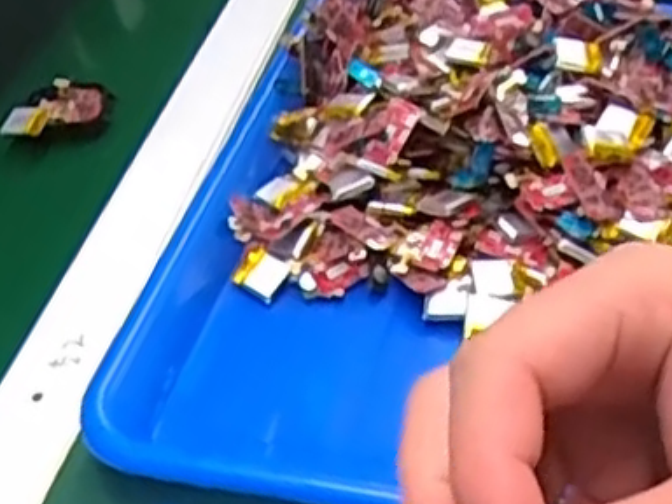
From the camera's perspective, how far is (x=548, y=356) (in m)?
0.184

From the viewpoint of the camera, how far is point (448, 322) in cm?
39.8

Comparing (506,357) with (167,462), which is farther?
(167,462)

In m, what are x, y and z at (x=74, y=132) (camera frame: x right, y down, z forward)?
(-0.134, -0.061, 0.533)

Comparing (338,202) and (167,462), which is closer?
(167,462)

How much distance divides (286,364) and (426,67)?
0.158 m

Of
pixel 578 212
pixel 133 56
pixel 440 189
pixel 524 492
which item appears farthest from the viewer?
pixel 133 56

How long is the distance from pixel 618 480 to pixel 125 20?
1.234 metres

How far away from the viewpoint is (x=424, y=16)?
0.522 metres

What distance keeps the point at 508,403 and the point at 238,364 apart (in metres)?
0.236

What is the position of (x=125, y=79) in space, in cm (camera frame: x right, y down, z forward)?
(-29.2, -23.9, 144.6)

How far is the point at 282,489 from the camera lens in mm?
330

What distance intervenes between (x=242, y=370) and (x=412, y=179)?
115mm

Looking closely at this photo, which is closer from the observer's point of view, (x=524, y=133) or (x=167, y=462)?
(x=167, y=462)

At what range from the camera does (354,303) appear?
41.9cm

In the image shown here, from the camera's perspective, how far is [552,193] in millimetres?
415

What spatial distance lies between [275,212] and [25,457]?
0.147 metres

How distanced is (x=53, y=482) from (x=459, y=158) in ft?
0.708

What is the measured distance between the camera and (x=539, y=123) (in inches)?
16.79

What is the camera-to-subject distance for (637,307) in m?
0.191

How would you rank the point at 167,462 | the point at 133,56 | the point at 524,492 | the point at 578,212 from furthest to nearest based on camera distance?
the point at 133,56
the point at 578,212
the point at 167,462
the point at 524,492

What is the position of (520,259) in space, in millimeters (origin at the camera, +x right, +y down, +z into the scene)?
(77, 3, 410)

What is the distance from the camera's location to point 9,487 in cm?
37.0
